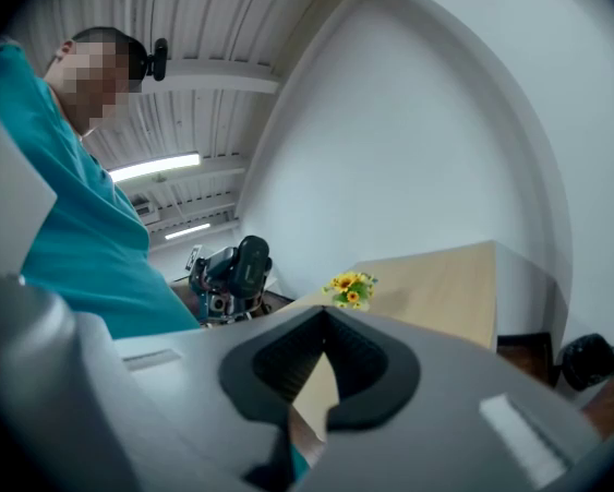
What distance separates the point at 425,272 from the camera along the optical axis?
2.147 ft

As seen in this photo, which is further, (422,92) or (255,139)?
(255,139)

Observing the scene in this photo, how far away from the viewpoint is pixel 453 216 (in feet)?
2.22

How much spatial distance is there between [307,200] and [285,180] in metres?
0.48

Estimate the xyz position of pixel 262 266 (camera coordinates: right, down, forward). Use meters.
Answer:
(-0.076, 0.035, 0.277)

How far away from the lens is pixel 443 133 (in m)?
0.56

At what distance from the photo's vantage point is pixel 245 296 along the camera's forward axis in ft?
0.88

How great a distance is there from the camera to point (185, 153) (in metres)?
1.38

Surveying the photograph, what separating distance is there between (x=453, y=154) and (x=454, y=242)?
0.47 meters

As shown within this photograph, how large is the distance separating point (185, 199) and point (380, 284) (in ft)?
14.21

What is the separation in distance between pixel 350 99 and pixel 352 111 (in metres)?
0.10

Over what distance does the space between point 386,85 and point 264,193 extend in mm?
2288

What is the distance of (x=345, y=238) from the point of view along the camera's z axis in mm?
1447

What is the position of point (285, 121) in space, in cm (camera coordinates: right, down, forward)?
(-27.1, -138.5, 155.4)

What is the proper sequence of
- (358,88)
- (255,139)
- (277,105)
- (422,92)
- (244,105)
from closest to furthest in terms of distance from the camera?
(422,92) < (358,88) < (277,105) < (244,105) < (255,139)

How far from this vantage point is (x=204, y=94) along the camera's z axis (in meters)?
1.22

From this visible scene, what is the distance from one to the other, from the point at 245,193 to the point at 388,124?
323.1cm

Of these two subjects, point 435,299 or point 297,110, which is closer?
point 435,299

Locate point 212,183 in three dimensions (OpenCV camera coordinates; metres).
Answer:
(-2.121, -1.326, 3.255)

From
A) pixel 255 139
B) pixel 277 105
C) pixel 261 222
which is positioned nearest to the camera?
pixel 277 105

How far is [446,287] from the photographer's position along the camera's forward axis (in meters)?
0.47

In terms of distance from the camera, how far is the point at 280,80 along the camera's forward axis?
1.18 meters

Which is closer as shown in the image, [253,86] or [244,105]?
[253,86]
